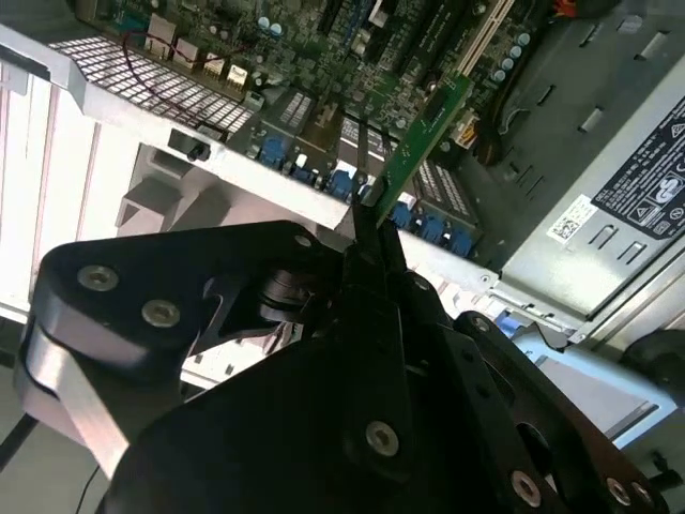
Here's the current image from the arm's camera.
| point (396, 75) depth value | 319 millimeters |
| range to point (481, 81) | 316 millimeters |
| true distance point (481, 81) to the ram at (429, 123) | 195 millimeters |
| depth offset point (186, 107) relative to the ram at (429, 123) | 95 millimeters |
